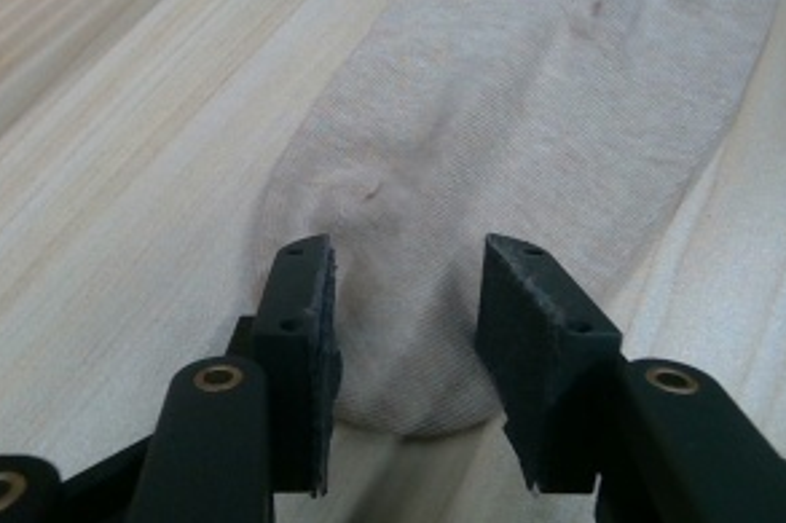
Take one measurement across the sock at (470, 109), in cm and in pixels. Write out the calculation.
Physical span ≈ 8.3 cm
Edge pixels: (368, 38), (653, 238)
Span in pixels = √((653 - 368)² + (238 - 38)²) = 348 px
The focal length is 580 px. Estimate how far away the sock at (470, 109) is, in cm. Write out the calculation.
Distance = focal length · physical span / span in pixels = 580 · 8.3 / 348 = 13.8 cm
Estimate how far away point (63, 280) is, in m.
0.120
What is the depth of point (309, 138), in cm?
13.4
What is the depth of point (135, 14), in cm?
15.2
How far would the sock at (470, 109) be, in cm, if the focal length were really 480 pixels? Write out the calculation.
Distance = focal length · physical span / span in pixels = 480 · 8.3 / 348 = 11.4 cm
